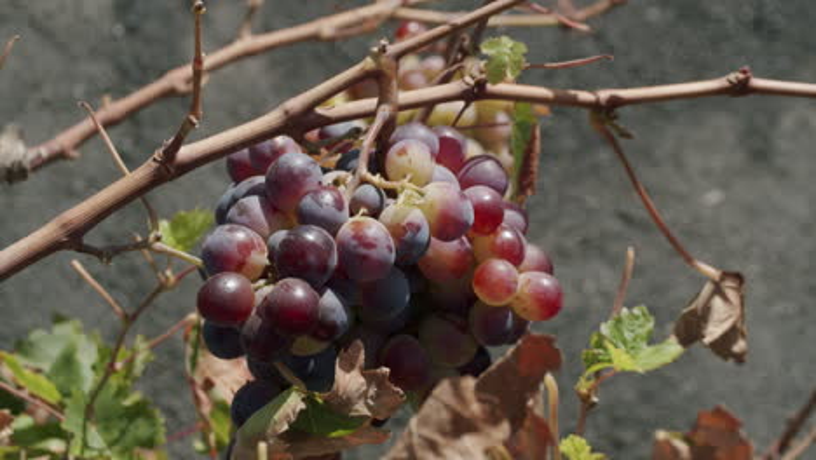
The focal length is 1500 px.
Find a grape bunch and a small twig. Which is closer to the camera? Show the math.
Grape bunch: at (372, 257), depth: about 41.2 cm
Small twig: at (649, 201), depth: about 49.1 cm
Compare the depths: 41.2 < 49.1
Answer: grape bunch
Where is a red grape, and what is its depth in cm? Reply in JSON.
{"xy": [537, 297], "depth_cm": 45.3}
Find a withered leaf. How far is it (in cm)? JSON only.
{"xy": [520, 375], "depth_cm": 43.3}
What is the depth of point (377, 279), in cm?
42.1
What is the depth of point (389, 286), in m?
0.423
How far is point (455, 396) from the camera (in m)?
0.428
